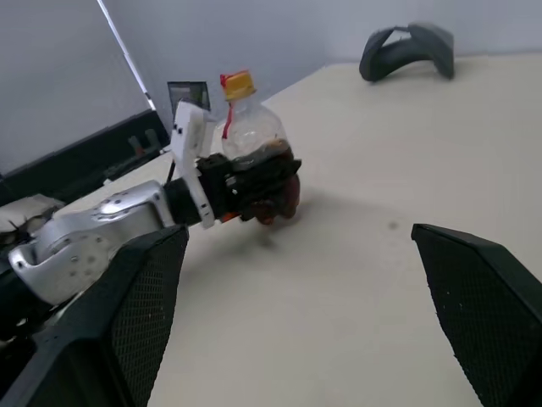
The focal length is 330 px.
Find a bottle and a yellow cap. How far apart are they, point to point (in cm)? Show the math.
Bottle: pixel (252, 129), depth ≈ 33.2 cm
Yellow cap: pixel (238, 85), depth ≈ 32.2 cm
Gap in the image plane ≈ 4.3 cm
Depth gap = 33.2 - 32.2 = 1.0 cm
Straight-line distance = sqrt(gap in the image plane^2 + depth gap^2) = sqrt(4.3^2 + 1.0^2) = 4.4 cm
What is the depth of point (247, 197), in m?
0.339
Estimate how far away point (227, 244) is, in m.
0.378
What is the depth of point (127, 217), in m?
0.294
